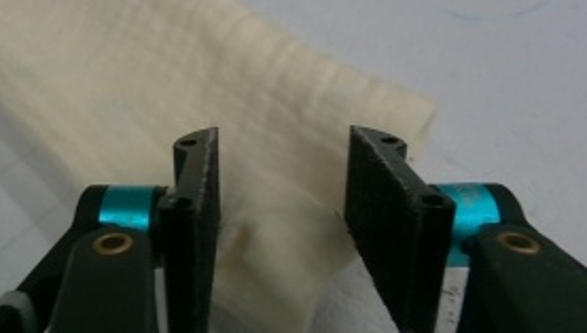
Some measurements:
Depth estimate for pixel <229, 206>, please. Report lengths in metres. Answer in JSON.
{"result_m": 0.105}

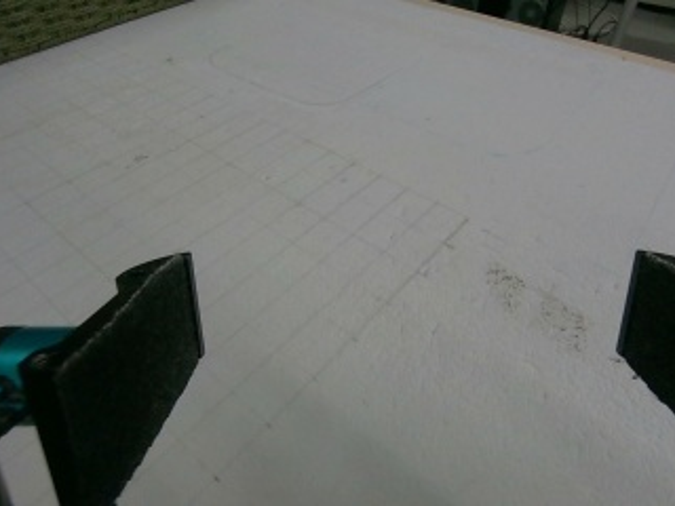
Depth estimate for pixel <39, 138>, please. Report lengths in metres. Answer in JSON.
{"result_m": 0.307}

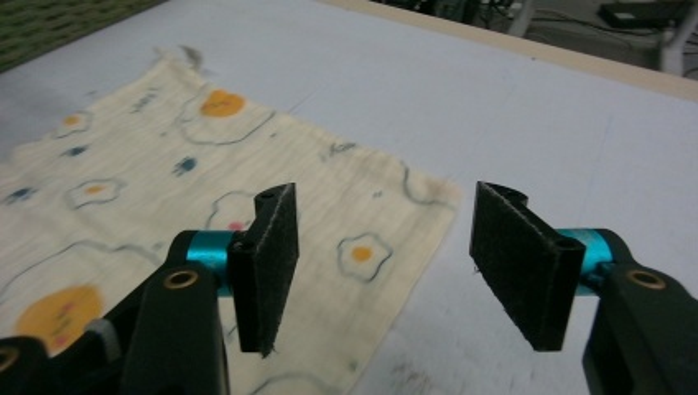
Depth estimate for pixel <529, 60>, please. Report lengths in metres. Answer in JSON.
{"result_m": 0.312}

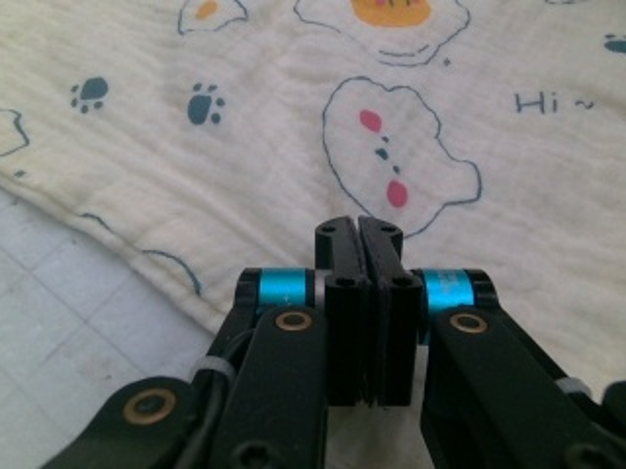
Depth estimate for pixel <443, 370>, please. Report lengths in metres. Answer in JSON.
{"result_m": 0.067}

